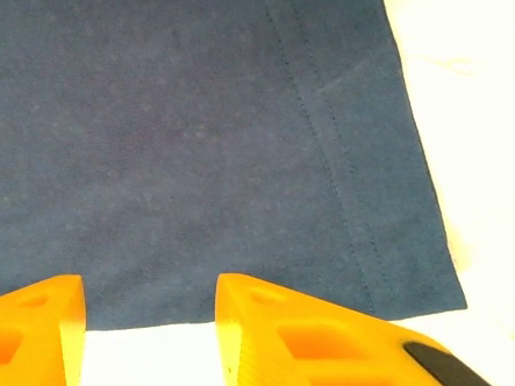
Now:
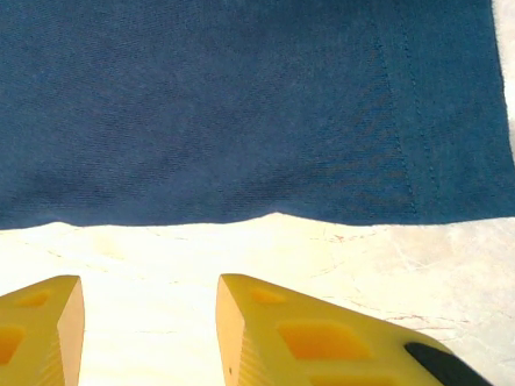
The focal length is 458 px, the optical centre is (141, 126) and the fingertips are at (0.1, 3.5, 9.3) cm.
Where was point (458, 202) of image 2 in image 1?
[409, 300]
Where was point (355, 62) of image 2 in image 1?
[304, 177]
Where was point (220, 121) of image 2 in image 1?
[188, 234]
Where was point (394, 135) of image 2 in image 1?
[348, 243]
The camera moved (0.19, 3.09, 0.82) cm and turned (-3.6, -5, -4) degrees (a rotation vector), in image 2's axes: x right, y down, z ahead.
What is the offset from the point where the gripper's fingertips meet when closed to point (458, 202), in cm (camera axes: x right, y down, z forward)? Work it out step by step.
In image 1: (409, 300)
Lens distortion: small
Corrected for the turn = (409, 300) rotated by (3.6, 5, 4) degrees = (446, 297)
Shift in y = 297 − 202 = 95 px
Pixels from centre = 297 − 126 = 171 px
Depth = (focal length × move down − pixels from centre × move ahead) ÷ shift = (458 × 3.09 − 171 × 0.82) ÷ 95 = (1415.22 − 140.22) ÷ 95 = 1275 ÷ 95 = 13.4 cm
Right of the camera ≈ 9.4 cm
Down from the camera ≈ 2.3 cm
From the fingertips = (right, down, depth) − fingertips = (9.4, 2.3, 13.4) − (0.1, 3.5, 9.3) = (9.3, -1.2, 4.1) cm
Between the fingers? no
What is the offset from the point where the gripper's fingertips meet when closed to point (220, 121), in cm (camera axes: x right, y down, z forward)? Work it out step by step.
In image 1: (188, 234)
Lens distortion: small
Corrected for the turn = (188, 234) rotated by (3.6, 5, 4) degrees = (221, 210)
Shift in y = 210 − 121 = 89 px
Pixels from centre = 210 − 126 = 84 px
Depth = (focal length × move down − pixels from centre × move ahead) ÷ shift = (458 × 3.09 − 84 × 0.82) ÷ 89 = (1415.22 − 68.88) ÷ 89 = 1346.34 ÷ 89 = 15.1 cm
Right of the camera = (x − centre x) × depth ÷ focal length = (220 − 141) × 15.1 ÷ 458 = 2.6 cm
Down from the camera = (y − centre y) × depth ÷ focal length = (121 − 126) × 15.1 ÷ 458 = -0.2 cm
From the fingertips = (right, down, depth) − fingertips = (2.6, -0.2, 15.1) − (0.1, 3.5, 9.3) = (2.5, -3.7, 5.8) cm
Between the fingers? no
